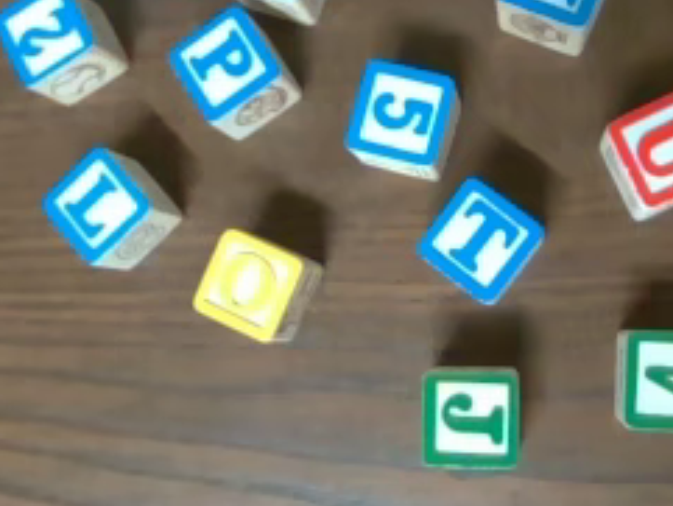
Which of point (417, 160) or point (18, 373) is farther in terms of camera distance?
point (18, 373)

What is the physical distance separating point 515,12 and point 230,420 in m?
0.172

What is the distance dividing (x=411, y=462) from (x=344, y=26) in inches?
6.21

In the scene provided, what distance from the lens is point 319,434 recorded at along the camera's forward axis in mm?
322

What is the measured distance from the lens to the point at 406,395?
317 millimetres

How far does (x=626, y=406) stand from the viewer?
274 millimetres

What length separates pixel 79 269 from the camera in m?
0.346

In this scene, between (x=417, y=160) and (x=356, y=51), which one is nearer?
(x=417, y=160)

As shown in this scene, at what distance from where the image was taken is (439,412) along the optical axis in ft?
0.934

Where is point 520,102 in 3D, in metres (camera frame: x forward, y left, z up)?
(0.318, -0.065, 0.052)

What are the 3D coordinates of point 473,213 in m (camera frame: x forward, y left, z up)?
(0.287, -0.044, 0.012)

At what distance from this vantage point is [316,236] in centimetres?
32.8

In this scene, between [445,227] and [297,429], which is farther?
[297,429]

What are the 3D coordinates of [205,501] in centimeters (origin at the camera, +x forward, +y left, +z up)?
(32.9, 4.8, -9.1)

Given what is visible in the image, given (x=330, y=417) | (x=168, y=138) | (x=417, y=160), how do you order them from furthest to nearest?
(x=168, y=138) → (x=330, y=417) → (x=417, y=160)

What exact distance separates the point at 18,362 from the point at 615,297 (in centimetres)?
22.2

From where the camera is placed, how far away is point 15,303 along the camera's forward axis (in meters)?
0.350

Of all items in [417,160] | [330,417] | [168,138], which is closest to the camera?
[417,160]

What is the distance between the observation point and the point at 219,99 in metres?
0.308

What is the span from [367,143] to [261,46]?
0.160ft

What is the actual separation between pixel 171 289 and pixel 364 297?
0.238 ft

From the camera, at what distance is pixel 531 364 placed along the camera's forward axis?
12.18 inches

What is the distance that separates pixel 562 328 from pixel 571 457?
4.4 cm
